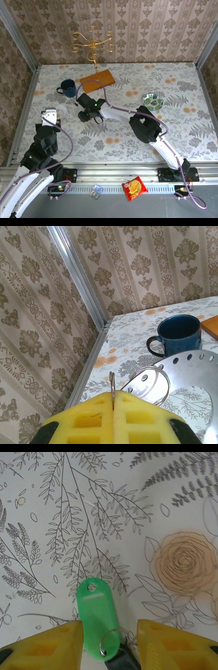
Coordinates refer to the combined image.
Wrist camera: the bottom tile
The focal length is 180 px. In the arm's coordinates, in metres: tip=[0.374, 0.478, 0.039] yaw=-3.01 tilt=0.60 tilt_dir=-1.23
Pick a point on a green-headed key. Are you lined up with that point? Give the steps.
Green-headed key: pixel (96, 611)
Going straight down, the gripper lands at: (112, 624)
Offset right in the picture ≈ -0.009 m
Offset up in the picture ≈ 0.007 m
Picture right, in the arm's axes = (cos(yaw), sin(yaw)) = (cos(-3.01), sin(-3.01)) = (-0.991, -0.131)
Picture up, in the arm's axes = (-sin(yaw), cos(yaw)) = (0.131, -0.991)
Move = offset right × picture right + offset up × picture up = -0.009 × (-0.991, -0.131) + 0.007 × (0.131, -0.991) = (0.010, -0.006) m
Goal = tip + move = (0.374, 0.478) + (0.010, -0.006) = (0.384, 0.472) m
Distance to move = √(0.010² + (-0.006)²) = 0.012 m
Lined up (within 0.02 m)? 0.012 < 0.02, so yes
